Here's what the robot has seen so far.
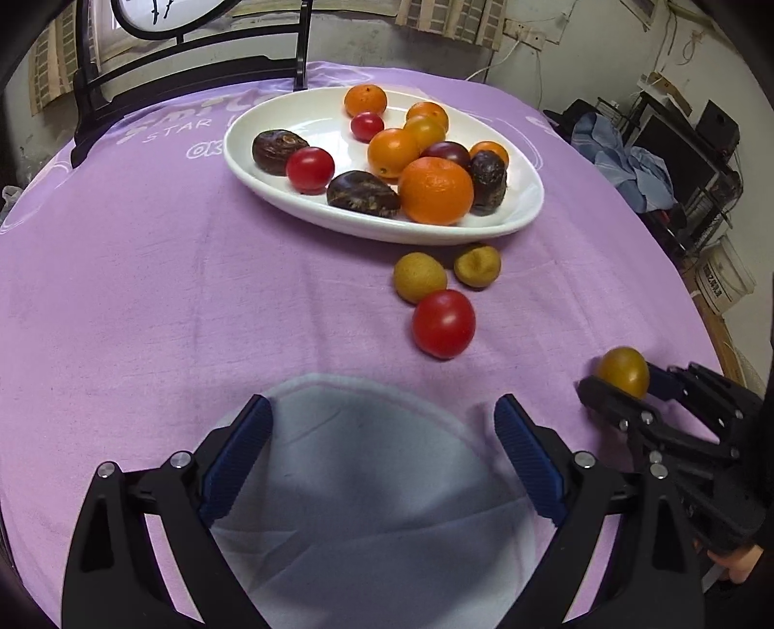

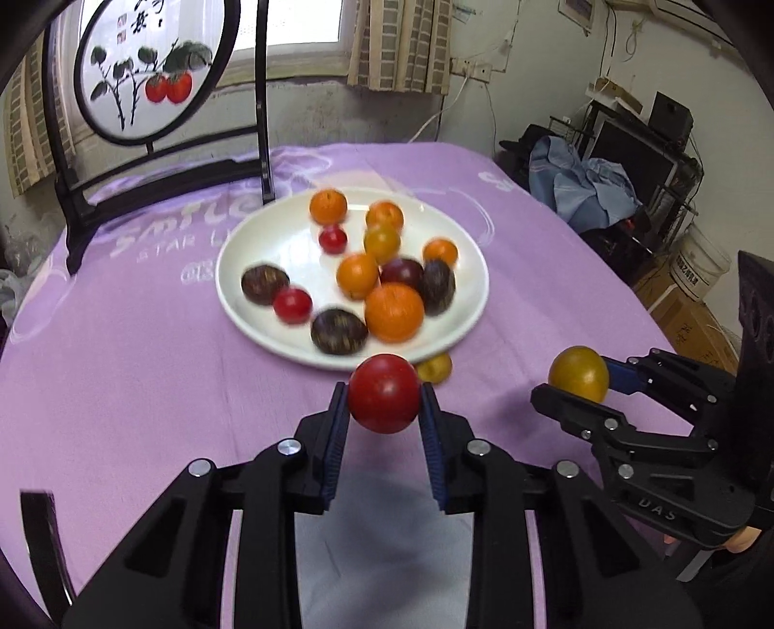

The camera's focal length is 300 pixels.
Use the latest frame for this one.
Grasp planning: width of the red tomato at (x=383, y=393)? Probably around 2.8cm.
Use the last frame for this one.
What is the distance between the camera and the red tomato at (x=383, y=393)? Roughly 10.7cm.
